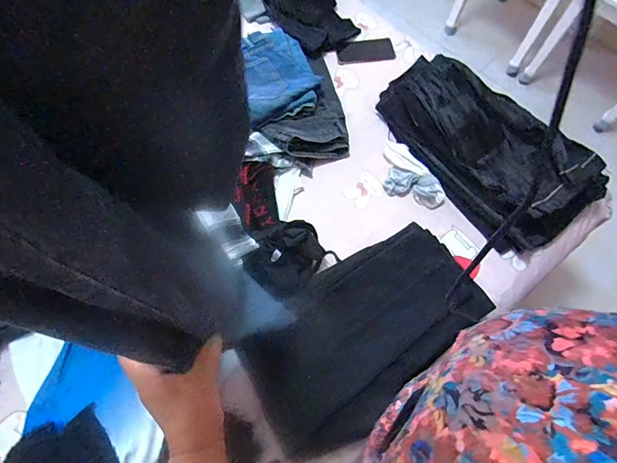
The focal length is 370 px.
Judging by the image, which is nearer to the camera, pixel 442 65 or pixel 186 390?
pixel 186 390

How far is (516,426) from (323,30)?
1143mm

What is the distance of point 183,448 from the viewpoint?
0.324 m

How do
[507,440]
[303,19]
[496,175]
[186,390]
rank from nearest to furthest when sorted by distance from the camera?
[507,440], [186,390], [496,175], [303,19]

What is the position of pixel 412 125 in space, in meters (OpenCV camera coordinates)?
(0.257, -0.261, 0.924)

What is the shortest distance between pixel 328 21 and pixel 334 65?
0.499ft

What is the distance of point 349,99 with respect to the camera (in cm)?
103.0

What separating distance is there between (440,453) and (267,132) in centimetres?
77.7

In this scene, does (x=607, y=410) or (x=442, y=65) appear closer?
(x=607, y=410)

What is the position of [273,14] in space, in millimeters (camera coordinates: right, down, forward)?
(-104, -642, 1107)

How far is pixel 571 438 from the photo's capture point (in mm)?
180

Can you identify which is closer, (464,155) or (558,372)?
(558,372)

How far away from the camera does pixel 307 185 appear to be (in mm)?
910

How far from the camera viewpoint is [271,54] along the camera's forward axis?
1014mm

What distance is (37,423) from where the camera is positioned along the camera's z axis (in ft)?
2.211

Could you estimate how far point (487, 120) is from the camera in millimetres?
921

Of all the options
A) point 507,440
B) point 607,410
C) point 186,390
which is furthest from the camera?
point 186,390

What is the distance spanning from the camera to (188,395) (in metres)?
0.345

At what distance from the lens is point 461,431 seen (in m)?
0.224

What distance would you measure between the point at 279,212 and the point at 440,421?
669 millimetres

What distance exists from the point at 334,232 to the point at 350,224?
41 mm

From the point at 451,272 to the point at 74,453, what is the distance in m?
0.775

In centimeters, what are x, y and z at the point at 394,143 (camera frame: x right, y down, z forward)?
(21.5, -22.1, 93.9)
